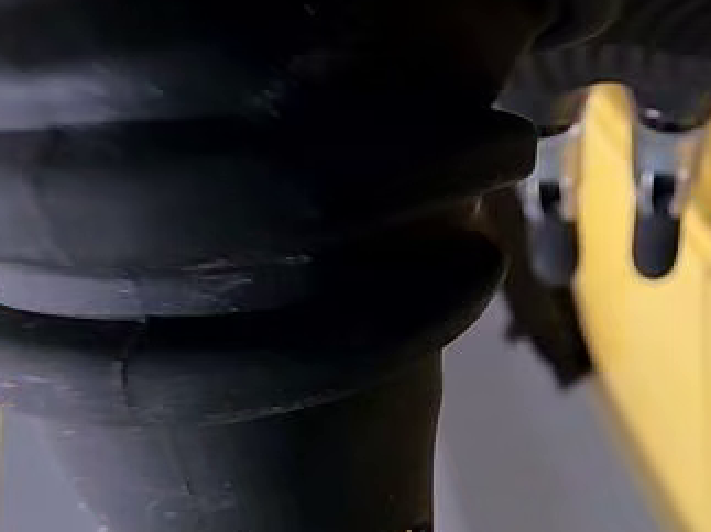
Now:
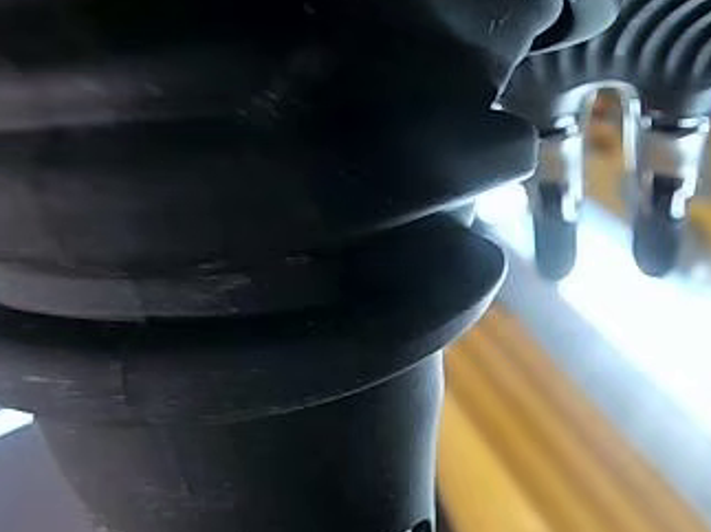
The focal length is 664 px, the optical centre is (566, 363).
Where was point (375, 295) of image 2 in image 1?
on the gripper
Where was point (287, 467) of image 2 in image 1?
on the gripper
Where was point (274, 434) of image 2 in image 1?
on the gripper
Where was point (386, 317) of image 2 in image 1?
on the gripper
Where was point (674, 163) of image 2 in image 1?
on the gripper
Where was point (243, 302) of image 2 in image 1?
on the gripper
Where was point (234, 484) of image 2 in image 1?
on the gripper
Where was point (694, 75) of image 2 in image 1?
on the gripper
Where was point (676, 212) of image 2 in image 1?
on the gripper
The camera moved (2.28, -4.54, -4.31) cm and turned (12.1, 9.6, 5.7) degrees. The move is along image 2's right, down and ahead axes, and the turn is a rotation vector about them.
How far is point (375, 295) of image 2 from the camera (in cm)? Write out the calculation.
Match in image 1: it moves with the camera, so can't triangulate
Estimated depth: about 6.3 cm
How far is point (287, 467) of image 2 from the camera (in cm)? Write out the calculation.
Match in image 1: it moves with the camera, so can't triangulate
Estimated depth: about 6.9 cm
